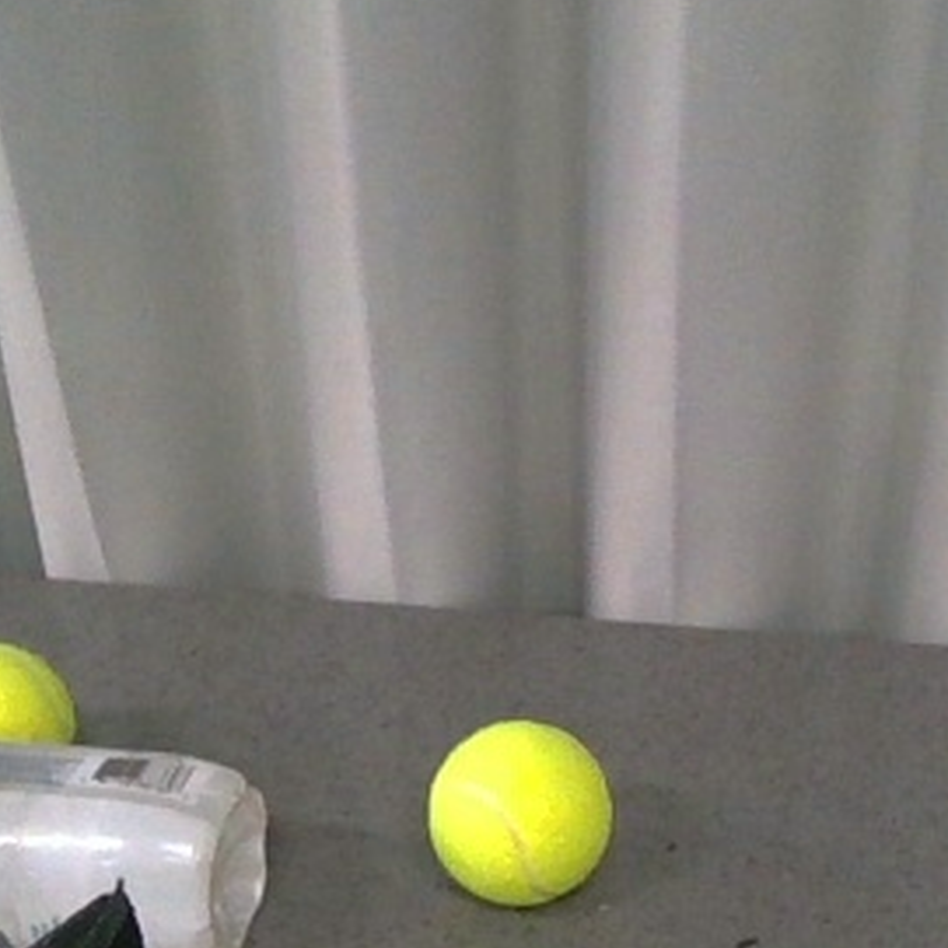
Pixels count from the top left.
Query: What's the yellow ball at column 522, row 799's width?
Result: 6.8cm
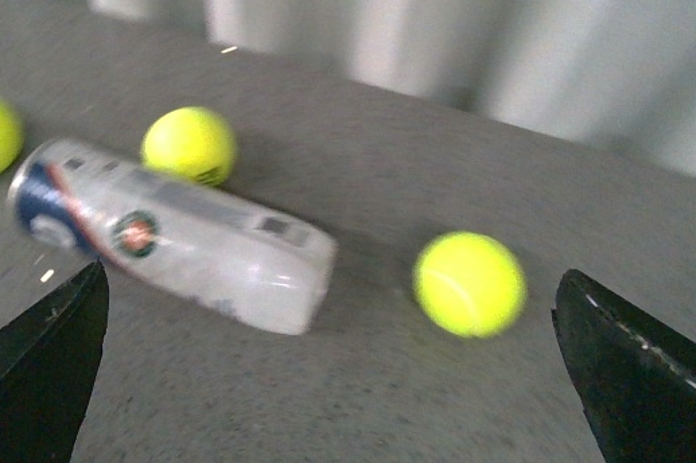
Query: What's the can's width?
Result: 7.2cm
